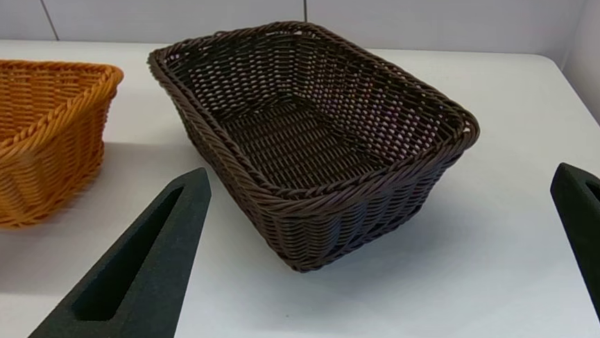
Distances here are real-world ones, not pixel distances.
Estimate the distance that separates the spot at <589, 248> and the spot at <525, 234>. Roughly is fine.
About 11 in.

the depth at the spot at <525, 234>? Roughly is fine.
It's about 14 in away.

Could you work out the distance between the spot at <420, 164> and the spot at <132, 27>? Roughly is fine.
Just about 22 in.

What is the distance between the camera and the spot at <152, 313>? Roughly is fine.
It's 3 in away.

